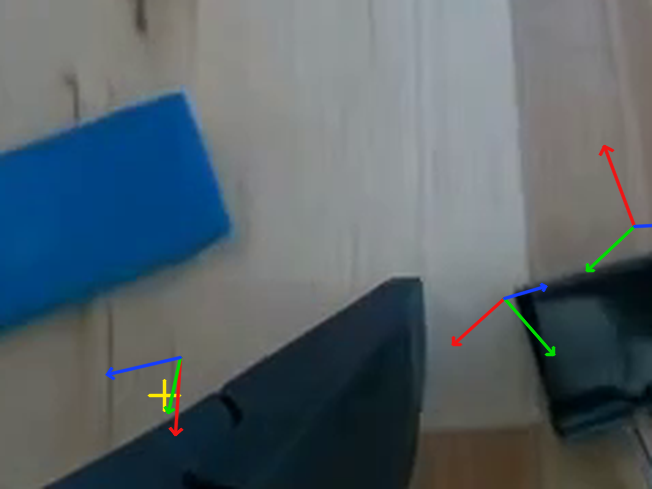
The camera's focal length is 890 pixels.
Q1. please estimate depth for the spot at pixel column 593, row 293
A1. 11 cm

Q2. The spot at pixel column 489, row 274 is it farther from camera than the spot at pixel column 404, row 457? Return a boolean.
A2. true

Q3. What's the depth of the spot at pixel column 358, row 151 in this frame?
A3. 12 cm

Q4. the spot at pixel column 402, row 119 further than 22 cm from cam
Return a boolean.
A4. false

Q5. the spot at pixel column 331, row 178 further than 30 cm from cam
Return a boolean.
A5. false

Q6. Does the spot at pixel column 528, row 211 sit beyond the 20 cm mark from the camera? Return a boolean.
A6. false

